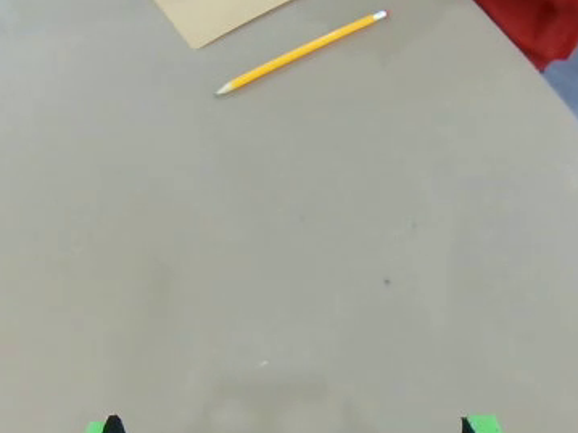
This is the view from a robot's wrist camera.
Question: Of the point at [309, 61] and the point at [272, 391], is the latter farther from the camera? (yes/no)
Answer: No.

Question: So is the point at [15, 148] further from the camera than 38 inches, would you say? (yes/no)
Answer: No.

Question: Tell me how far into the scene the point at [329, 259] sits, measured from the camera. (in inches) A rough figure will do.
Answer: 17 inches.

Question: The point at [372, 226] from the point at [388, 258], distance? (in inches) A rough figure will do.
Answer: 1 inch.

